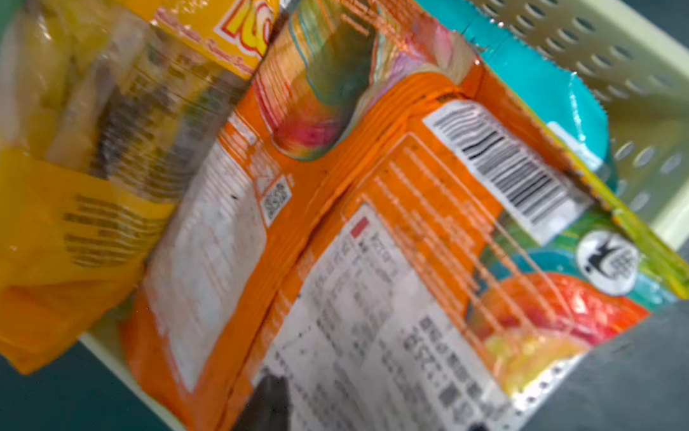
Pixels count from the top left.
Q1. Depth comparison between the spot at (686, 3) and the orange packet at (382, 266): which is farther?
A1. The spot at (686, 3).

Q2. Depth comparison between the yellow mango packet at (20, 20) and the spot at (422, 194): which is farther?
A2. The yellow mango packet at (20, 20).

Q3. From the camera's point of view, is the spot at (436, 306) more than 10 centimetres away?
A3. No.

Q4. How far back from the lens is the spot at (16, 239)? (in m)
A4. 0.130 metres.

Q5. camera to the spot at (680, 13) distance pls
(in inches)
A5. 7.0 inches.

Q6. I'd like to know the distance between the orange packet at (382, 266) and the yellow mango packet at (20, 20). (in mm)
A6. 113 millimetres.

